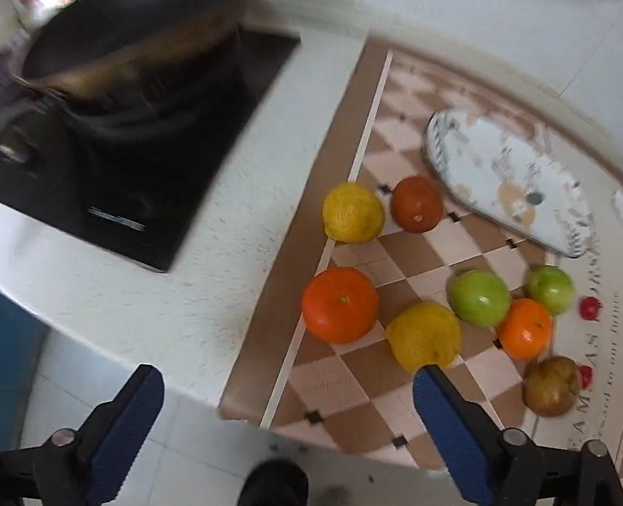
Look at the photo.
### Which is closer to the camera if you compare the surface at (523, 318) and the surface at (259, 113)?
surface at (523, 318)

### Which is closer to the camera if you compare the surface at (63, 336) and the surface at (16, 379)?
surface at (16, 379)

### Which is closer to the camera if you compare the surface at (547, 145) and the surface at (397, 475)?
surface at (547, 145)

